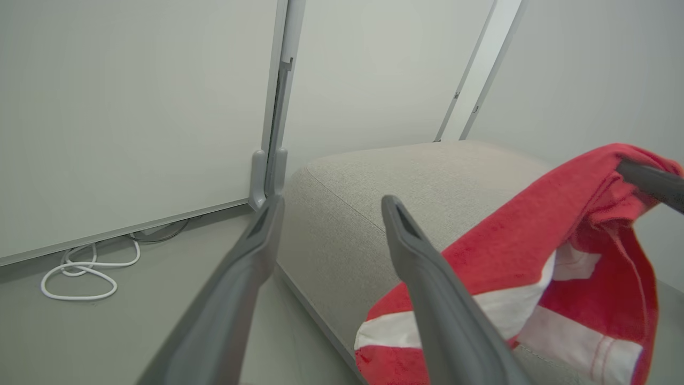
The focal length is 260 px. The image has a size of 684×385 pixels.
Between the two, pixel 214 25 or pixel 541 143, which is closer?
pixel 214 25

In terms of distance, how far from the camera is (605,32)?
90.6 cm

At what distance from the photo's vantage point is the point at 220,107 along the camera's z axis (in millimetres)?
625

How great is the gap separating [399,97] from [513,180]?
23.99 inches

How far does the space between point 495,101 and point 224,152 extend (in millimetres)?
1258

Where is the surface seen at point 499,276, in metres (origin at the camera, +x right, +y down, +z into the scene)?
(0.090, 0.053, 0.148)

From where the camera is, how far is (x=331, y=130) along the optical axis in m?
0.919

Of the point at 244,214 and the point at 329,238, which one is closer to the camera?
the point at 329,238

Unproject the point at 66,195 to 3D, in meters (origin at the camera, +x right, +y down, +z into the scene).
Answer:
(-0.547, 0.023, 0.495)

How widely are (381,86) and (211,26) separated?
611mm

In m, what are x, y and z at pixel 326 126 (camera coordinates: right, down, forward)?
(-0.051, -0.197, 0.896)

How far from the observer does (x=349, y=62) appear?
2.670ft

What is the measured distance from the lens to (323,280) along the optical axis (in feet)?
1.494

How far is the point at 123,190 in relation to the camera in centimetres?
56.4

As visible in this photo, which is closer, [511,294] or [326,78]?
[511,294]

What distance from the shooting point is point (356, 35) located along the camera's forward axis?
0.779 metres

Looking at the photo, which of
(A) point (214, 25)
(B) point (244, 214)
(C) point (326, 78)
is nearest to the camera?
(A) point (214, 25)

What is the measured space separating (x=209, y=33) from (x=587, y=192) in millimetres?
652

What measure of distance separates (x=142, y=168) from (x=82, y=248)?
10.50 inches

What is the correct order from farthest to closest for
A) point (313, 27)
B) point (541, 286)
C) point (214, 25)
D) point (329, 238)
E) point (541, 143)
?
point (541, 143) → point (313, 27) → point (214, 25) → point (329, 238) → point (541, 286)

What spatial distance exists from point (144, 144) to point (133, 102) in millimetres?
91

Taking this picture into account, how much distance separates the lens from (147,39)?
46.9 centimetres

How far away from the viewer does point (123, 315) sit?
0.510 meters
